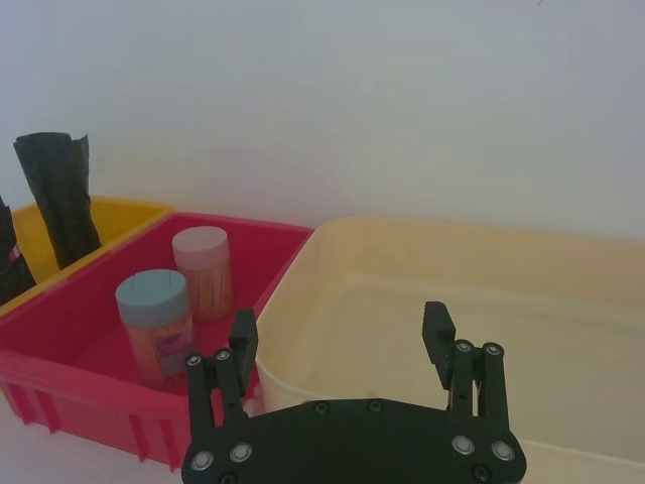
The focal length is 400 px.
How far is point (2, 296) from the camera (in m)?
0.318
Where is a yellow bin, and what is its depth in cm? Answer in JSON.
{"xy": [126, 214], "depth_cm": 47.2}
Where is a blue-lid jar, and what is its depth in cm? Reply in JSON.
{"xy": [154, 323], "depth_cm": 28.0}
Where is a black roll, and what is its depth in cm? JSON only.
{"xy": [58, 196], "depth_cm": 38.2}
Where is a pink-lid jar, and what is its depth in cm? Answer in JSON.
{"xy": [200, 270], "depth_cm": 35.2}
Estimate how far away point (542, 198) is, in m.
0.362
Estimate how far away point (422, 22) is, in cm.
32.6
